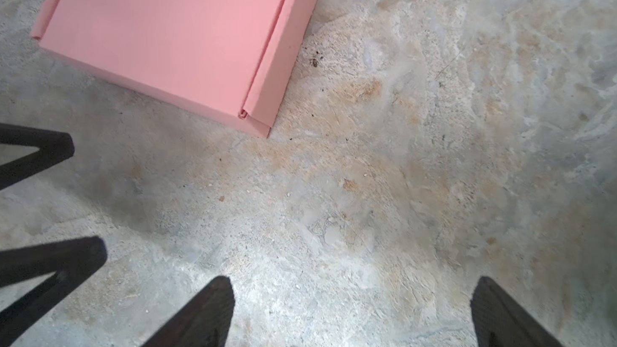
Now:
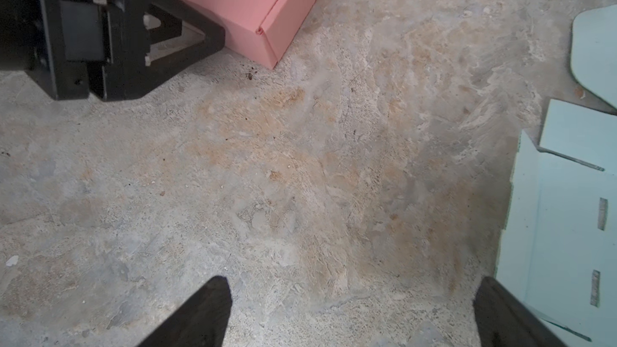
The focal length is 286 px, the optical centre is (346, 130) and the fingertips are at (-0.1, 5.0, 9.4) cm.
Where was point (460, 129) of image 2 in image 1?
[575, 140]
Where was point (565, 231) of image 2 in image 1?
out of view
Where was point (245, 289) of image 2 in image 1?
[321, 310]
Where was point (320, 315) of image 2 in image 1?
[405, 345]
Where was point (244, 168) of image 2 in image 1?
[312, 174]
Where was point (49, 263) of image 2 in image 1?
[106, 268]
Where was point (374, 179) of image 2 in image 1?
[467, 195]
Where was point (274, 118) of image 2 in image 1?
[346, 116]
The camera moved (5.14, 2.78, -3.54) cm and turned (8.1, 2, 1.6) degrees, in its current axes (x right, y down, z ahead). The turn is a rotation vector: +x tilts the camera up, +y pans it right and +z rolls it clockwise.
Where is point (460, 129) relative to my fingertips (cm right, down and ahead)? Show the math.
Same point in image 1: (575, 140)
Lens distortion: small
With the camera's turn undone = (575, 140) rotated by (-8.1, -2, -1.6) degrees = (563, 174)
Shift in x = 563 - 460 = 103 px
Pixels from centre = 563 - 346 = 217 px
Depth = (focal length * move right - pixels from centre * move ahead) / shift = (286 * 5.14 - 217 * (-3.54)) / 103 = (1470.04 - (-768.18)) / 103 = 2238.22 / 103 = 21.7 cm
Right of the camera = (x - centre x) * depth / focal length = (460 - 346) * 21.7 / 286 = 8.6 cm
Down from the camera = (y - centre y) * depth / focal length = (129 - 130) * 21.7 / 286 = -0.1 cm
From the fingertips = (right, down, depth) - fingertips = (8.6, -0.1, 21.7) - (-0.1, 5.0, 9.4) = (8.7, -5.1, 12.3) cm
Between the fingers? no
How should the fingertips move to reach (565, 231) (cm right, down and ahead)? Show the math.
Same point in image 1: out of view, so can't triangulate
Depth by eye ≈ 19.2 cm
Right of the camera ≈ 14.8 cm
Down from the camera ≈ 6.3 cm
From the fingertips = (right, down, depth) - fingertips = (14.8, 6.3, 19.2) - (-0.1, 5.0, 9.4) = (14.9, 1.3, 9.8) cm
Between the fingers? no
